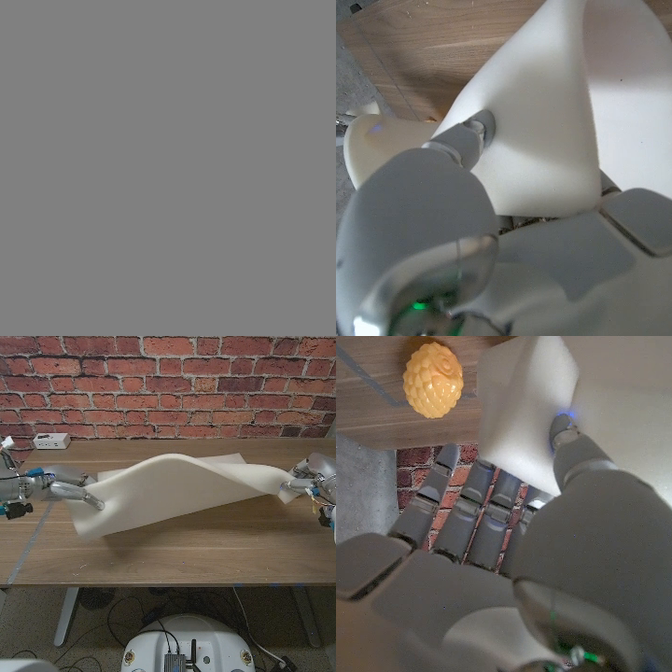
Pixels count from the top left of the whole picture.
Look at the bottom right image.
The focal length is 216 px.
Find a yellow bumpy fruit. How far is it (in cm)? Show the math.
Location: (433, 380)
Edges: (408, 401), (457, 360)
Size in the image = √((457 − 408)² + (401 − 360)²) = 64 px
Physical size ≈ 9.4 cm
Distance from the camera = focal length × physical size / size in the image = 216 × 9.4 / 64 = 31.7 cm
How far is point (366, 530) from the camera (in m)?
0.705
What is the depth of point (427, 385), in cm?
30.7
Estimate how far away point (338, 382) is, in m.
0.392
